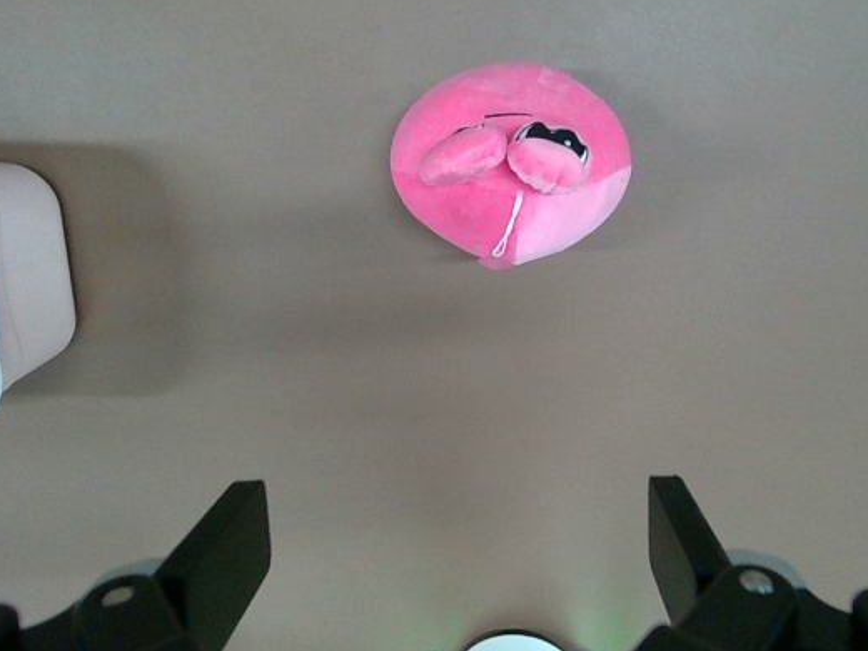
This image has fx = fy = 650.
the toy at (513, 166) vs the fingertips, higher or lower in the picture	higher
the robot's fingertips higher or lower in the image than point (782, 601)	higher
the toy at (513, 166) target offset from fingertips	right: 21 millimetres / up: 87 millimetres / forward: 273 millimetres
